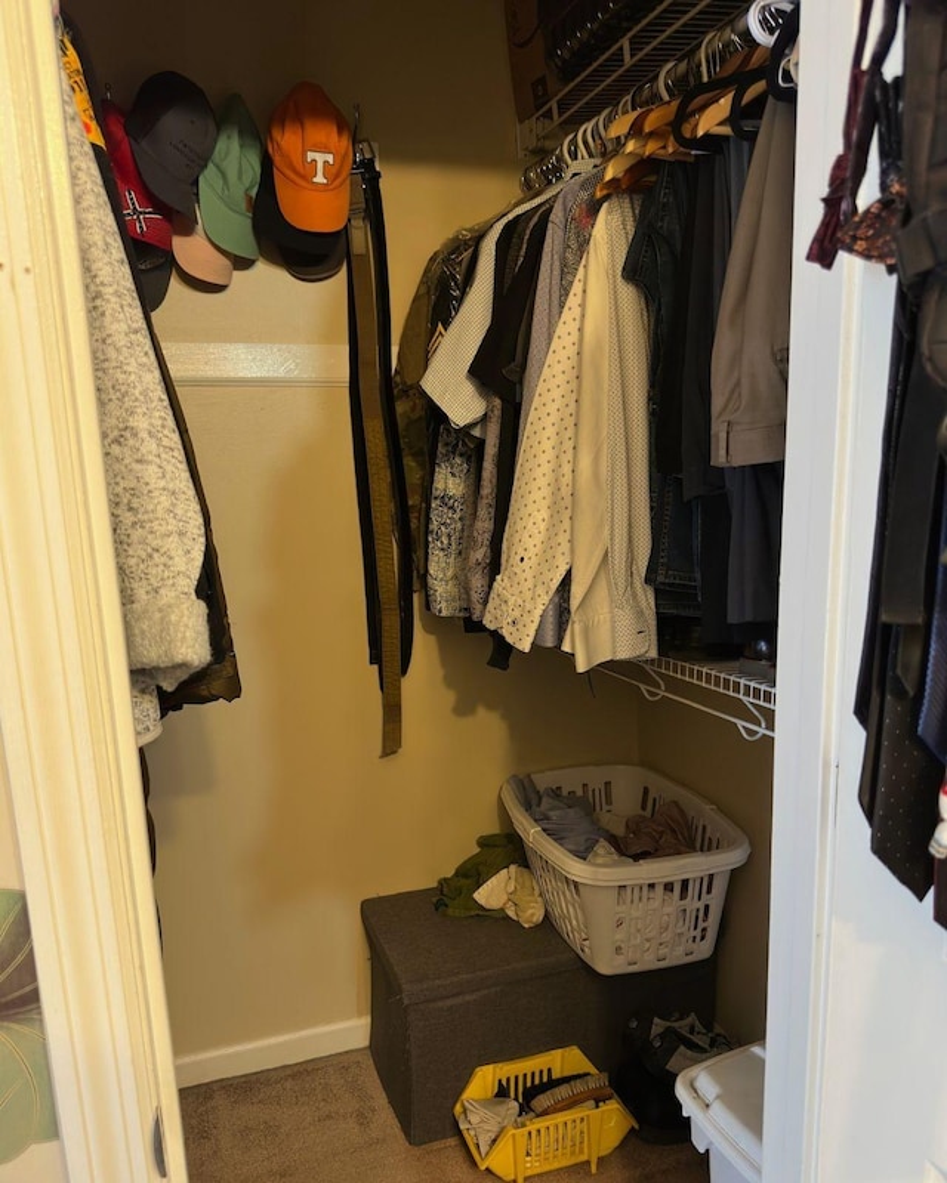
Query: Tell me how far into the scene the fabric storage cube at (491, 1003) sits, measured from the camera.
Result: About 236.4 cm.
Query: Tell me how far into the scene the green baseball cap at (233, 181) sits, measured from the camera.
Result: About 229.7 cm.
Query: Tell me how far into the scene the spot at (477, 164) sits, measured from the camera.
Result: About 250.6 cm.
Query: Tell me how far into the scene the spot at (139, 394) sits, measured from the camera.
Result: About 146.3 cm.
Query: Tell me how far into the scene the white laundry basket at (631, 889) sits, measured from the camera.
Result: About 230.4 cm.
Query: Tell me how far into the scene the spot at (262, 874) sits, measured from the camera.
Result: About 254.9 cm.
